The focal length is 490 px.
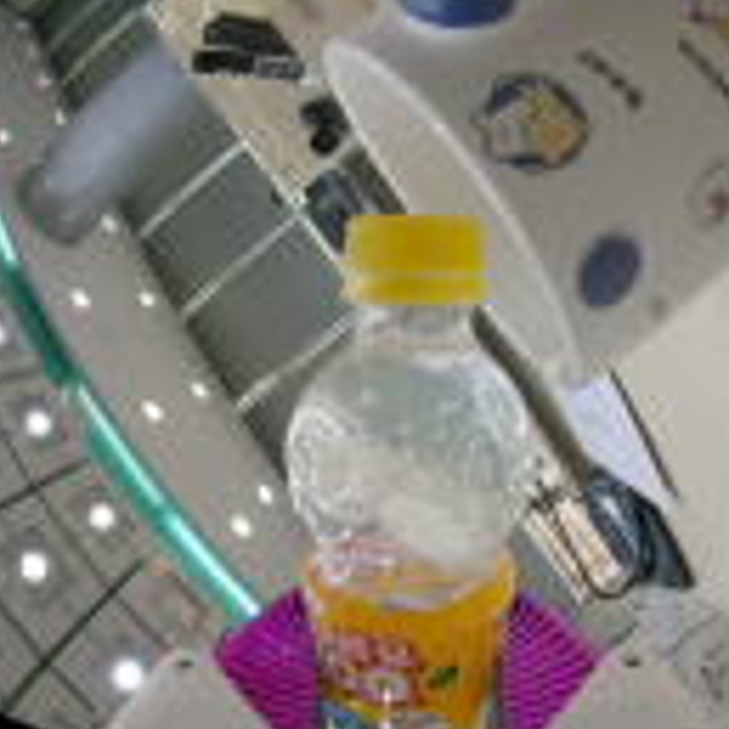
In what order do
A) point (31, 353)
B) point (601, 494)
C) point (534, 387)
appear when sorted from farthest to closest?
point (31, 353) → point (534, 387) → point (601, 494)

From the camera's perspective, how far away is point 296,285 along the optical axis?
18.033 feet

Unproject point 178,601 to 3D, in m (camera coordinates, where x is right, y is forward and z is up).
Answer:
(-1.207, 2.691, -1.460)

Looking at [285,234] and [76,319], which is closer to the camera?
[76,319]

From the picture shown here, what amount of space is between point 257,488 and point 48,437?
2.43 meters

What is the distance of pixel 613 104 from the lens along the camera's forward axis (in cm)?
6.3

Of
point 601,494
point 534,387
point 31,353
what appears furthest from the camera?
point 31,353

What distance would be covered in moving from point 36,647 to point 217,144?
19.245ft

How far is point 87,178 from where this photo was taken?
3680mm

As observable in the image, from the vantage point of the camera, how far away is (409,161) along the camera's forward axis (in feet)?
0.45

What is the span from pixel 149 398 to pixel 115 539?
1.64 m

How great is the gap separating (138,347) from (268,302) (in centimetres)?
167.4

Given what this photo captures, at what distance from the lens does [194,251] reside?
5.76 metres

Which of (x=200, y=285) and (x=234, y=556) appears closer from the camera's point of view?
(x=234, y=556)

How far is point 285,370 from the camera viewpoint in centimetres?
549.4

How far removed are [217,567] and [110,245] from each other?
3.81m

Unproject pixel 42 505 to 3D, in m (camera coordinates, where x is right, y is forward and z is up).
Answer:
(-1.822, 2.231, -0.743)

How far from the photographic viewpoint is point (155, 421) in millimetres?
3891

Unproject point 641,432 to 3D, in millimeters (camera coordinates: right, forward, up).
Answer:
(226, 357, -53)

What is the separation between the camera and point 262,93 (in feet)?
1.13

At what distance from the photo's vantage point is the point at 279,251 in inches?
218.44

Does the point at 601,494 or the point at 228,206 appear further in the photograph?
the point at 228,206

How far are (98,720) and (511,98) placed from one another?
2580 mm
